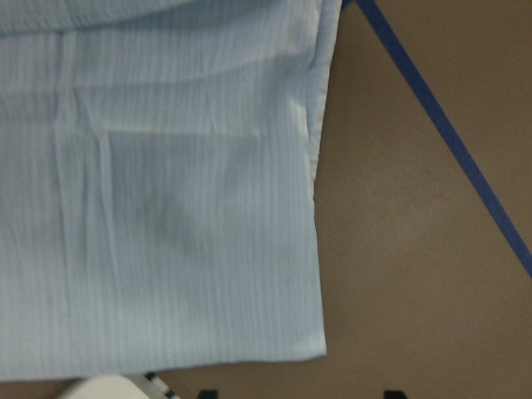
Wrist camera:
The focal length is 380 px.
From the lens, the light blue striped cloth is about 23 centimeters away.
